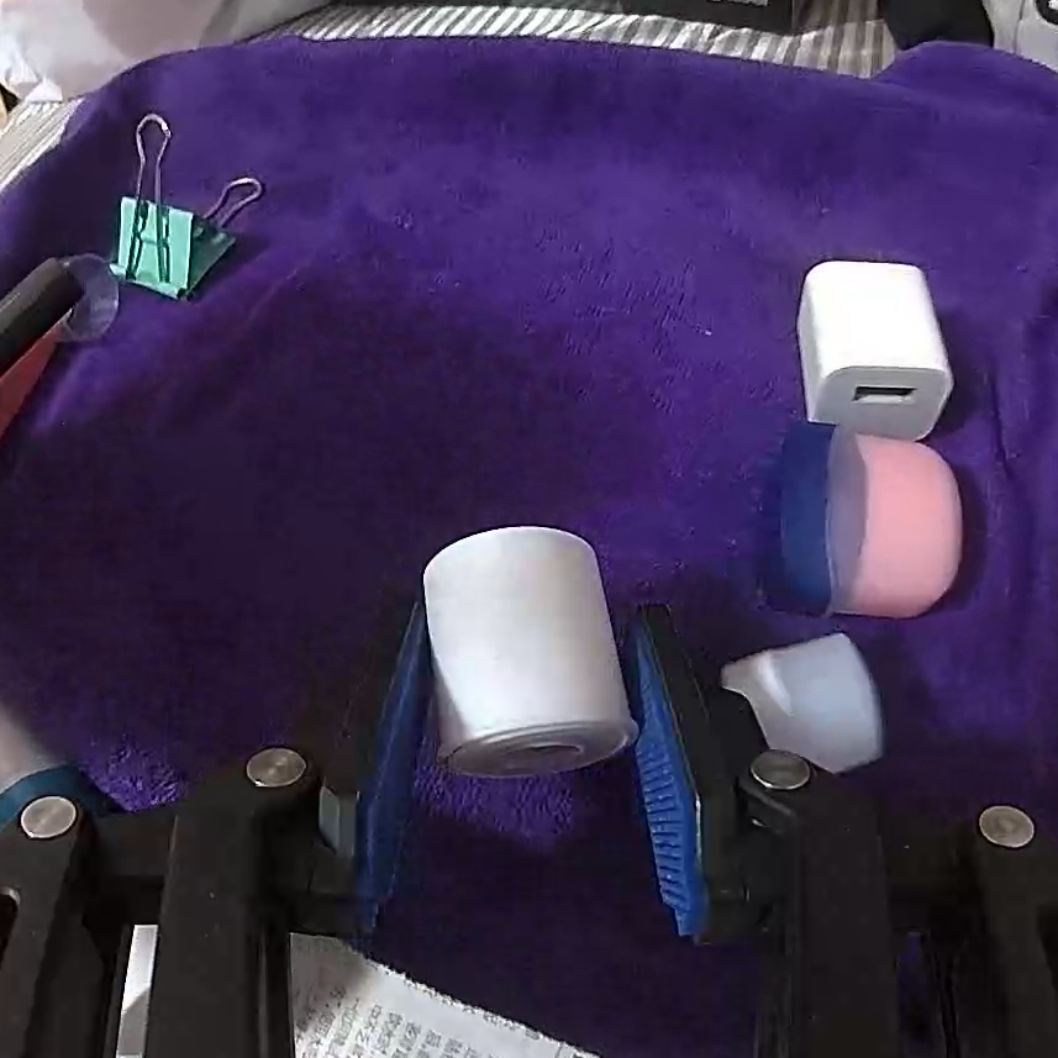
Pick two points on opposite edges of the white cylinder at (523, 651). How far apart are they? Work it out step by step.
Actual size ≈ 2.5 cm
Endpoints: (435, 663), (614, 639)
Apparent size = √((614 − 435)² + (663 − 639)²) = 181 px
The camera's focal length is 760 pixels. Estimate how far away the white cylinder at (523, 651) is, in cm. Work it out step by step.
Depth = focal length × actual size ÷ apparent size = 760 × 2.5 ÷ 181 = 10.5 cm
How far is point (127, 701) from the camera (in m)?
0.142
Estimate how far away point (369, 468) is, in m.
0.168
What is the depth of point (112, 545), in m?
0.168
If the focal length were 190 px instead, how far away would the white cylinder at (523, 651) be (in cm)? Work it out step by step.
Depth = focal length × actual size ÷ apparent size = 190 × 2.5 ÷ 181 = 2.6 cm
